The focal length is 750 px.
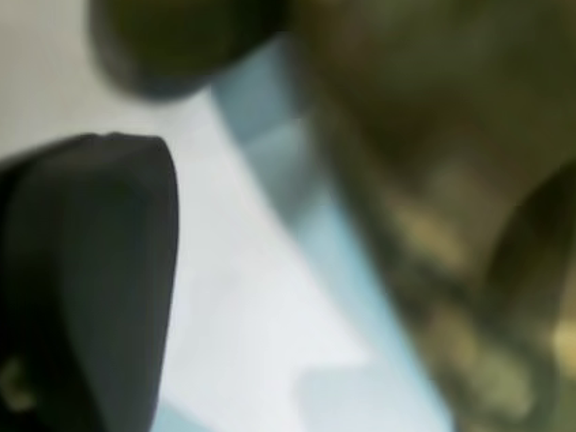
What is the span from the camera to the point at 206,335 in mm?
154

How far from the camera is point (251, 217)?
0.14m

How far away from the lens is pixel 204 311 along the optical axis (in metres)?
0.15

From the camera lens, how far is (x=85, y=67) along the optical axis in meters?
0.15

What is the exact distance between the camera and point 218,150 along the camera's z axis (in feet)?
0.43

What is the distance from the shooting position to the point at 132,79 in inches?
5.31

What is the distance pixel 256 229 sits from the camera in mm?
140

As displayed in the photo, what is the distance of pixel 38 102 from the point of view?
0.15m
